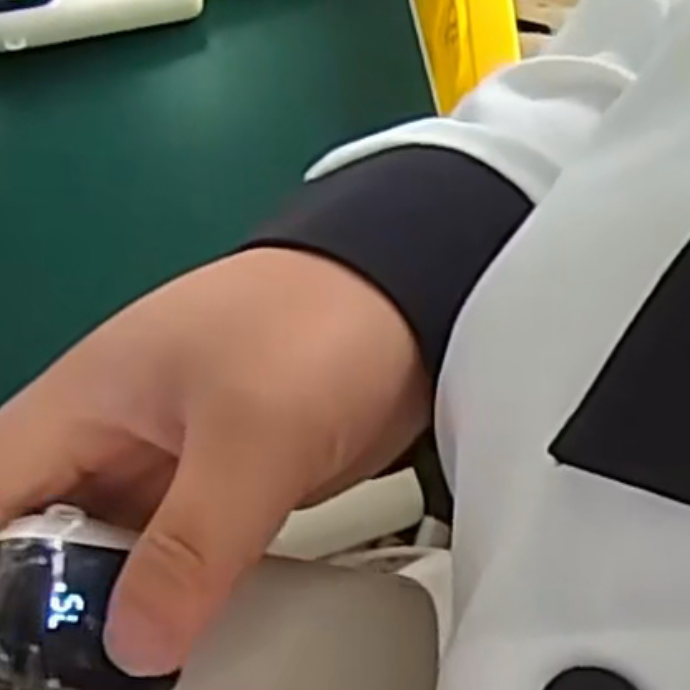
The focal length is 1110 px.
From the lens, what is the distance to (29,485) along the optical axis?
0.230 metres

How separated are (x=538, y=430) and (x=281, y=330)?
60mm

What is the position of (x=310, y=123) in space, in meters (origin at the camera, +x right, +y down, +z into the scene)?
(-0.018, -0.116, 0.576)

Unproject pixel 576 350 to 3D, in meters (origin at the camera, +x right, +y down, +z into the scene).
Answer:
(0.037, 0.001, 0.179)

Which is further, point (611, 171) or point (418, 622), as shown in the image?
point (418, 622)

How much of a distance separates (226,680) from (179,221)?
1.189 ft

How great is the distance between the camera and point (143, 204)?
557 mm

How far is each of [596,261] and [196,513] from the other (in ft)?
0.285

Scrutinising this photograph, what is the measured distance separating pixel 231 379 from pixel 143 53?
14.79 inches

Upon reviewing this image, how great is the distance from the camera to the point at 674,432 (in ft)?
0.536

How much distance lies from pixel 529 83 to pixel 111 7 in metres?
0.289

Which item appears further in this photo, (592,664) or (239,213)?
(239,213)

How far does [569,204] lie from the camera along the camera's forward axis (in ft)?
0.657

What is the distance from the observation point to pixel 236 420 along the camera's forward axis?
0.693ft

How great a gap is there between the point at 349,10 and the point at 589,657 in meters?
0.452

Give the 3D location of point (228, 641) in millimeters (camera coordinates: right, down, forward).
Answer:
(-25, 62, 234)

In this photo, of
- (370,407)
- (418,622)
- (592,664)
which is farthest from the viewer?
(418,622)

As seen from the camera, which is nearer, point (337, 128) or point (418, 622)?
point (418, 622)

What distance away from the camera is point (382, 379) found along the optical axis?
224 millimetres

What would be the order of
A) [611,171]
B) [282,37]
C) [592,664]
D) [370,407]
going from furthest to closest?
1. [282,37]
2. [370,407]
3. [611,171]
4. [592,664]

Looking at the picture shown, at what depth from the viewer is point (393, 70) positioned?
579 mm

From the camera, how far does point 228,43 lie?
1.833 ft

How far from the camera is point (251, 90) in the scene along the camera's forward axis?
567 millimetres
